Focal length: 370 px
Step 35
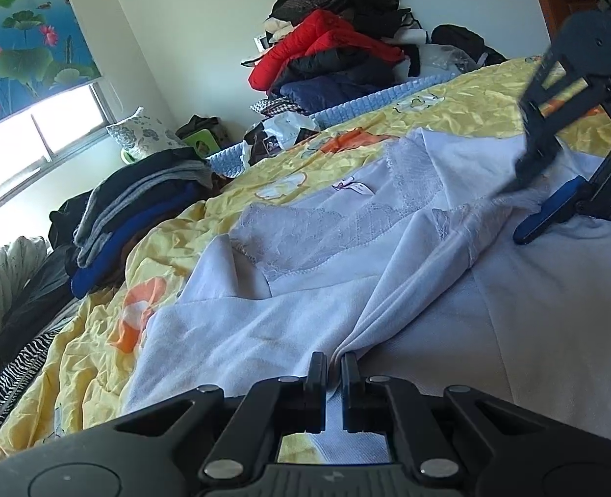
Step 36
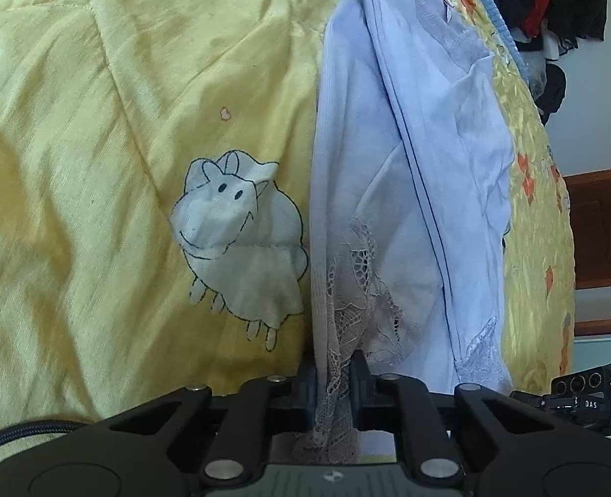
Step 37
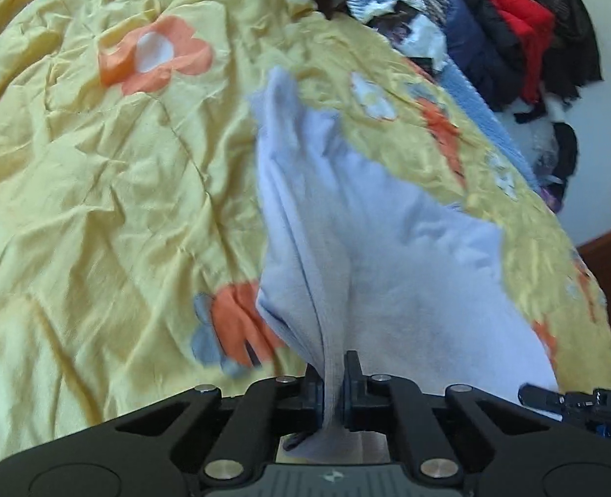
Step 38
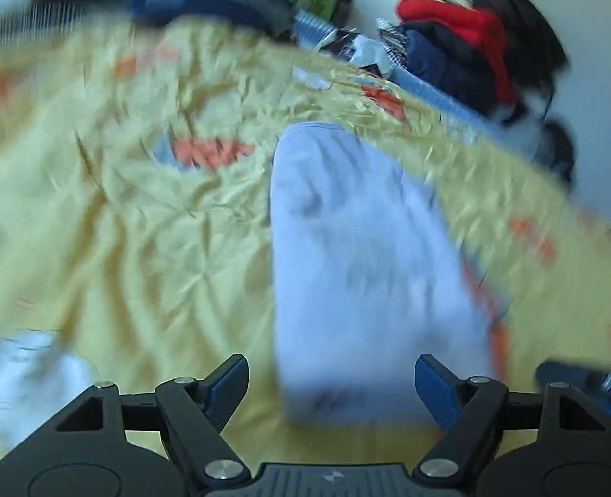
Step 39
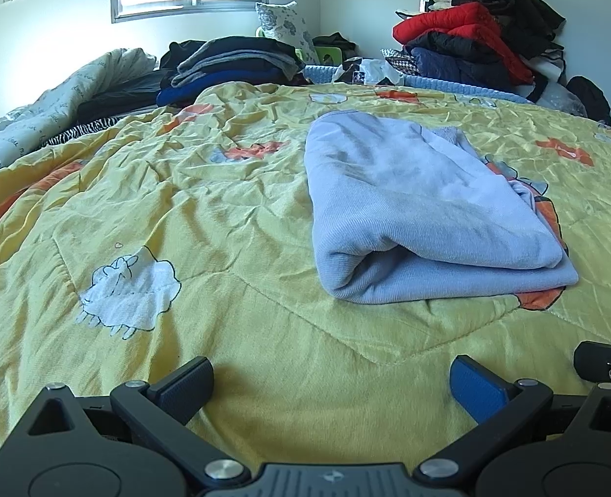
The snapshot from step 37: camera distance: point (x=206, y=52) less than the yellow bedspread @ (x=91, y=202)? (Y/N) N
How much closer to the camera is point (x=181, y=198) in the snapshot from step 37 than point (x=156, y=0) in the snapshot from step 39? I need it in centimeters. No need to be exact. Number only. 143
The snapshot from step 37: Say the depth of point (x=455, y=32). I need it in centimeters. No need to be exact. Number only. 112
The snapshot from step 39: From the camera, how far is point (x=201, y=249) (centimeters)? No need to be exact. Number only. 21
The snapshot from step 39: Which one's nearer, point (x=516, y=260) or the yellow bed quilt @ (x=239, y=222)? point (x=516, y=260)
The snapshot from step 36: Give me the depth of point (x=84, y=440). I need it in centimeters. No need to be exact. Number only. 6
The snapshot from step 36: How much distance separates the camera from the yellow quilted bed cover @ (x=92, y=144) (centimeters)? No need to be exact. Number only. 10
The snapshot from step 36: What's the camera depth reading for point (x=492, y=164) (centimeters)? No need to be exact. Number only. 34
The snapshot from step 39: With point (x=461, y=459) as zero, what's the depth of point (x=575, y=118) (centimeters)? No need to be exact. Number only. 59
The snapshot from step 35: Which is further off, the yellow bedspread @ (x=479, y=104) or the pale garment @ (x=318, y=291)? yellow bedspread
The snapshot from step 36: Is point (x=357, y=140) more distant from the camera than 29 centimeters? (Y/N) N
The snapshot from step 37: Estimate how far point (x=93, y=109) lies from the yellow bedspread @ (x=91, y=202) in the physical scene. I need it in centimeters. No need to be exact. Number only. 7
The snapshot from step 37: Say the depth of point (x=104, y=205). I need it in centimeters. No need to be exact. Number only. 16
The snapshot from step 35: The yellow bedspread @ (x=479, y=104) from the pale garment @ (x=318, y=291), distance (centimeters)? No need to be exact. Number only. 43
